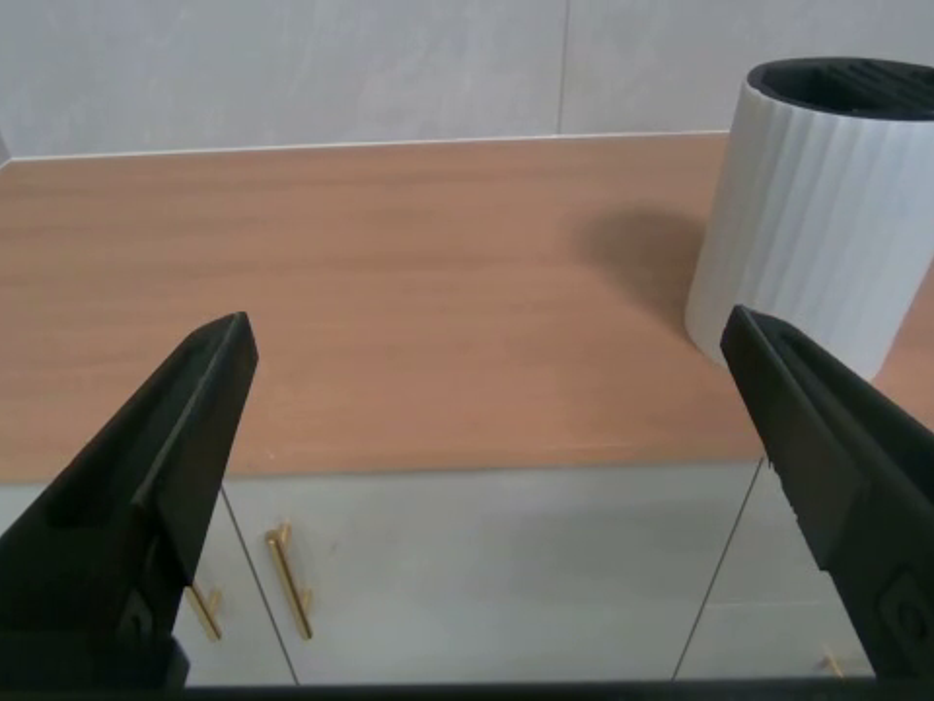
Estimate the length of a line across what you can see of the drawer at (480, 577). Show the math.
Actual span ≈ 39.1 cm
Edges: (262, 584), (713, 571)
Span in the image = √((713 − 262)² + (584 − 571)²) = 451 px
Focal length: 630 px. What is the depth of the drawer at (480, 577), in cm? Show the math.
Distance = focal length × actual span ÷ span in the image = 630 × 39.1 ÷ 451 = 54.6 cm
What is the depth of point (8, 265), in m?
0.653
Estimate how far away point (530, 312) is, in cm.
55.8
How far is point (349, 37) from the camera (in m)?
0.828
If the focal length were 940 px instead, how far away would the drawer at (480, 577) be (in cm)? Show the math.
Distance = focal length × actual span ÷ span in the image = 940 × 39.1 ÷ 451 = 81.5 cm
